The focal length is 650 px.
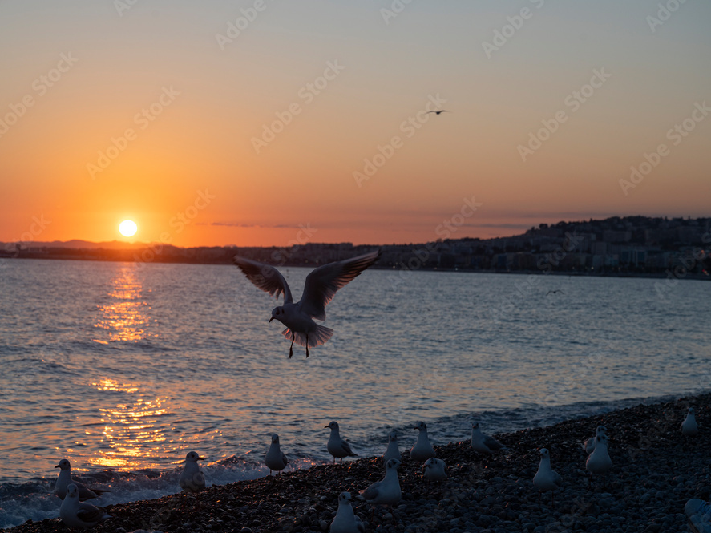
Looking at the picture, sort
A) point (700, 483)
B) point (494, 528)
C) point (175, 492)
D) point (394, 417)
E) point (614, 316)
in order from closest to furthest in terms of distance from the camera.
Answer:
point (494, 528)
point (700, 483)
point (175, 492)
point (394, 417)
point (614, 316)

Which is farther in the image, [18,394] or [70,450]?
[18,394]

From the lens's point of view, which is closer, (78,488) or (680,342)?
(78,488)

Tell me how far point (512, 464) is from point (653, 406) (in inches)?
256

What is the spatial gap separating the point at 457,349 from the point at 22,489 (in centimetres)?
1947

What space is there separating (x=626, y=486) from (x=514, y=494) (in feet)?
4.60

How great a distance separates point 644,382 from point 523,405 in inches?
226

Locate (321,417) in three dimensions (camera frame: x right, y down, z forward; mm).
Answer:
(-718, 3212, 13919)

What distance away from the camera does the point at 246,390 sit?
667 inches

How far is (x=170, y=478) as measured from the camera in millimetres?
9709

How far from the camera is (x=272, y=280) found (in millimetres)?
10361

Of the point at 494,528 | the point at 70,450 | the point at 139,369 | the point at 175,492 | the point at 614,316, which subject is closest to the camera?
the point at 494,528

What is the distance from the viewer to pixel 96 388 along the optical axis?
17.1 metres

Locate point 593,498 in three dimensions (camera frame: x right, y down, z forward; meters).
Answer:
(2.55, 2.50, 7.07)

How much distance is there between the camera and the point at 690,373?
21.3m

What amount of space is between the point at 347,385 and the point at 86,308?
117 feet

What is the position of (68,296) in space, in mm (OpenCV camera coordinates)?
(-26660, 2765, 60283)

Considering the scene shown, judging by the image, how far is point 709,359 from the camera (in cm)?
2495

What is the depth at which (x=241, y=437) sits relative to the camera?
12213 millimetres

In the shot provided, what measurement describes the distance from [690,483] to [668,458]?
1.68 m

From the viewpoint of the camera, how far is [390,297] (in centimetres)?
7170

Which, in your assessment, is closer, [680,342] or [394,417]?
[394,417]

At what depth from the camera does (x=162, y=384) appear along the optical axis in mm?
17907
